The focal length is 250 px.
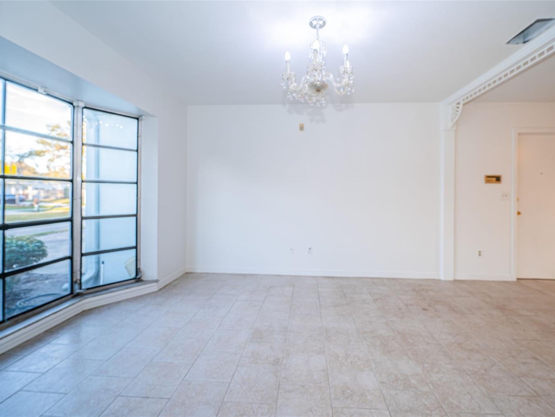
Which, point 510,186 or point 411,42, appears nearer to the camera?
point 411,42

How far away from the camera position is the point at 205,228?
4.29 metres

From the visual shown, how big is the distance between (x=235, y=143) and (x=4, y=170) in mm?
2718

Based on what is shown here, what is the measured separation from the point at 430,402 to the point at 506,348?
3.79ft

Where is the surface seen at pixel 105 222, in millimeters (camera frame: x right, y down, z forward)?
(-2195, 178, 3212)

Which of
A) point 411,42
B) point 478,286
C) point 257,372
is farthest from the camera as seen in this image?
point 478,286

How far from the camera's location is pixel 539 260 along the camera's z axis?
3887 mm

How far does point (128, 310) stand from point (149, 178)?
170 cm

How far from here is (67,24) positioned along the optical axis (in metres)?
2.14

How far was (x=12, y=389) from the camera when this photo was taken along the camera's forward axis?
1685mm

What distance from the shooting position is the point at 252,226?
13.9ft

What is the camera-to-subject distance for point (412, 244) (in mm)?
3996

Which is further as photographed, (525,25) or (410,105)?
(410,105)

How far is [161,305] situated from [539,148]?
6044 mm

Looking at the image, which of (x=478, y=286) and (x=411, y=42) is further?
(x=478, y=286)

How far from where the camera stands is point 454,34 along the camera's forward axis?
224cm

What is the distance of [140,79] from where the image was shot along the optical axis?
309 centimetres

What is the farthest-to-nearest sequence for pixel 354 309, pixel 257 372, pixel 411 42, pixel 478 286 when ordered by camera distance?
pixel 478 286
pixel 354 309
pixel 411 42
pixel 257 372

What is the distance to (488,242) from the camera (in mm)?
3860

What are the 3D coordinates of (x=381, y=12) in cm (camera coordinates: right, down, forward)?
(85, -158, 198)

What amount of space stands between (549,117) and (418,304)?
3.72 metres

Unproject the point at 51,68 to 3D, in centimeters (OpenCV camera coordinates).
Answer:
(-189, -117, 212)

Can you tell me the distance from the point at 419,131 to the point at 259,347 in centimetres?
393
